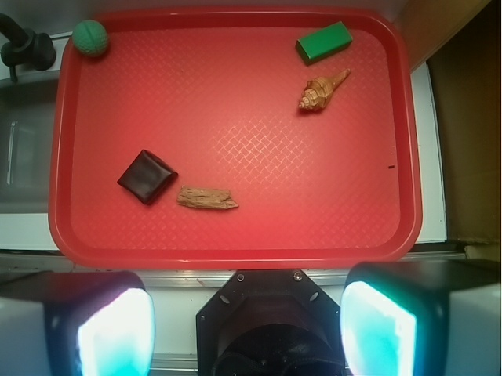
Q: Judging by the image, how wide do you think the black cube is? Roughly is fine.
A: The black cube has a width of 4cm.
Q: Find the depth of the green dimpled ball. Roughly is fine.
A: As far as I can tell, the green dimpled ball is 28cm from the camera.
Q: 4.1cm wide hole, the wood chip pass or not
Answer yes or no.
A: Yes
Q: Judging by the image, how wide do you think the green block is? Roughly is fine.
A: The true width of the green block is 3cm.
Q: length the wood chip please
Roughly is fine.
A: Based on the photo, the length of the wood chip is estimated at 6cm.
